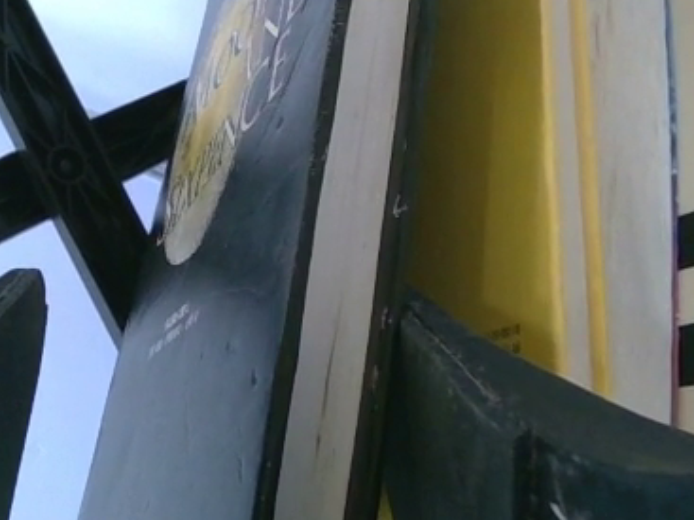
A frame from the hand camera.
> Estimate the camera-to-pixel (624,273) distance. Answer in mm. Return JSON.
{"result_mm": 166}
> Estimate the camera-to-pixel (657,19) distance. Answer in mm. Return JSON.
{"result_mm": 196}
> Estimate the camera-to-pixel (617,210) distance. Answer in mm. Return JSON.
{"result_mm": 169}
